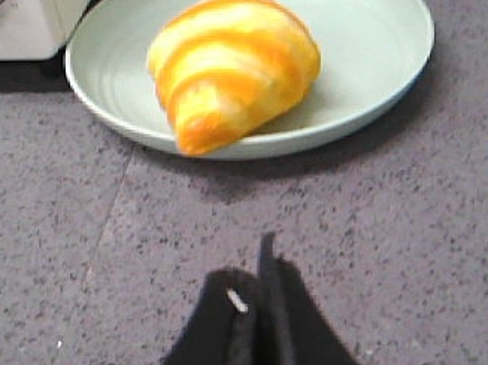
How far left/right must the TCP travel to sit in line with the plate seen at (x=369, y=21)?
right by 6.9 centimetres
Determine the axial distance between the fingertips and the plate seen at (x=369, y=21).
32.0 centimetres
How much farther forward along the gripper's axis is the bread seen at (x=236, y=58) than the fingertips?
21.1 centimetres
